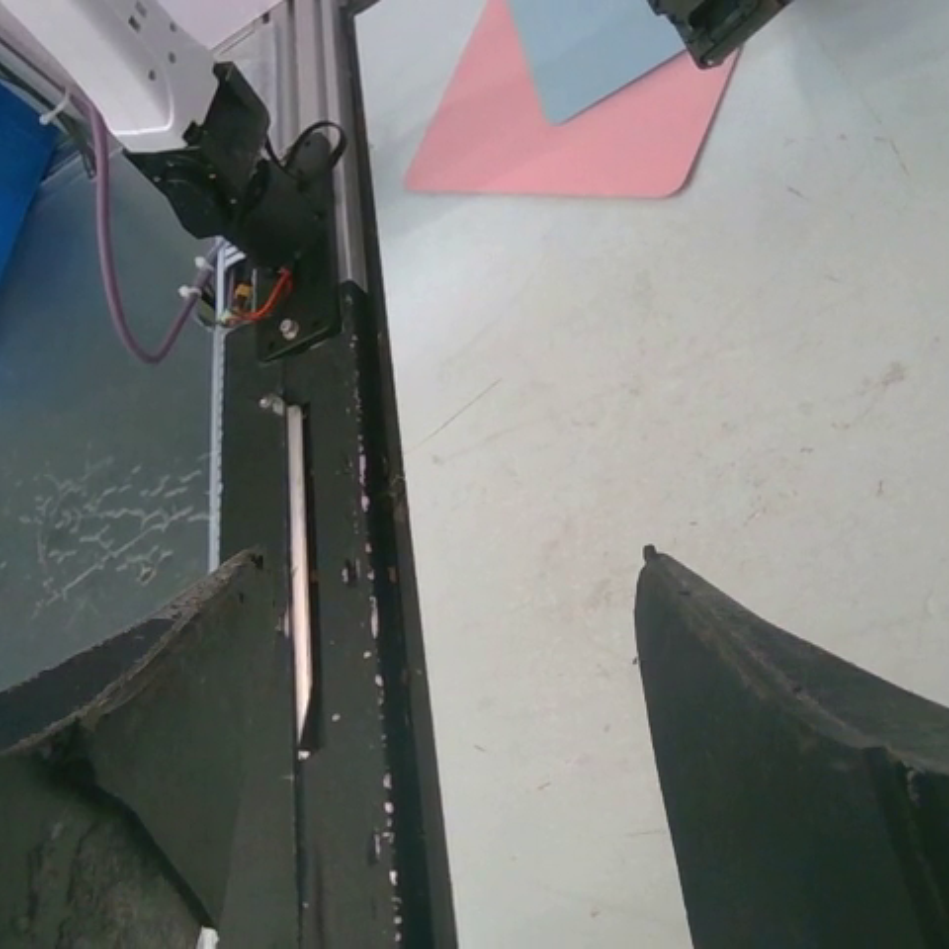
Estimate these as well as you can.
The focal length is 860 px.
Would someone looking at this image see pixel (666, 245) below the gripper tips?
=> no
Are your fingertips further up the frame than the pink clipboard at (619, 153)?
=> no
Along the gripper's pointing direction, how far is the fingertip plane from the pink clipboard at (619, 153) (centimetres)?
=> 40.2 cm
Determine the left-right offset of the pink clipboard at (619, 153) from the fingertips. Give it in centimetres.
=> 10.0 cm to the right
